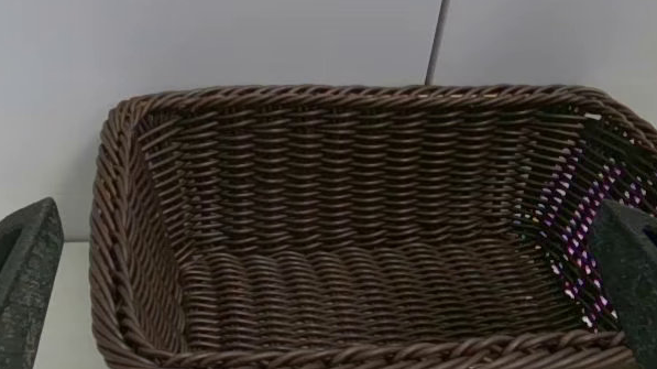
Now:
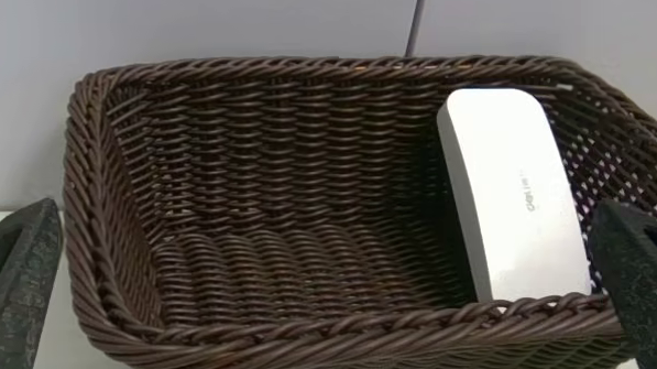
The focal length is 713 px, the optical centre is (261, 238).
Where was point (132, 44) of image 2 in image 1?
[161, 71]
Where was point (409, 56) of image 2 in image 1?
[432, 83]
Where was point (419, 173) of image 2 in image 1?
[442, 196]
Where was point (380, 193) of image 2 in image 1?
[402, 215]
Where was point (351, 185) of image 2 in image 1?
[374, 208]
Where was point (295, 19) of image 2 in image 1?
[320, 46]
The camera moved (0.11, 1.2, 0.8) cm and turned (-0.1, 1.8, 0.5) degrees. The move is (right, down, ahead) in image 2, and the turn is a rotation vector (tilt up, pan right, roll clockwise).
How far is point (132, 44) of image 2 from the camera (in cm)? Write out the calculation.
Same point in image 1: (161, 71)
Lens distortion: small
With the camera's turn undone = (161, 71) rotated by (0.1, -1.8, -0.5) degrees = (137, 70)
Parallax in y = 70 - 44 = 26 px
Pixels from centre = 70 - 238 = -168 px
Depth = (focal length * move down - pixels from centre * move ahead) / parallax = (713 * 1.2 - (-168) * 0.8) / 26 = (855.6 - (-134.4)) / 26 = 990 / 26 = 38.1 cm
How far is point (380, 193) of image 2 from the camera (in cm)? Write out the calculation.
Same point in image 1: (402, 215)
Lens distortion: small
With the camera's turn undone = (402, 215) rotated by (0.1, -1.8, -0.5) degrees = (379, 213)
Parallax in y = 213 - 193 = 20 px
Pixels from centre = 213 - 238 = -25 px
Depth = (focal length * move down - pixels from centre * move ahead) / parallax = (713 * 1.2 - (-25) * 0.8) / 20 = (855.6 - (-20)) / 20 = 875.6 / 20 = 43.8 cm
